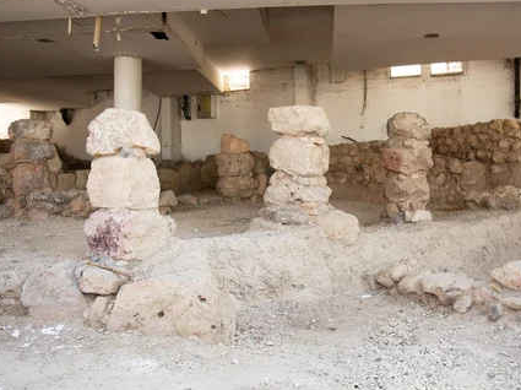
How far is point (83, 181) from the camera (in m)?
9.086
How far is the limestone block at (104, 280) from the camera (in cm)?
450.0
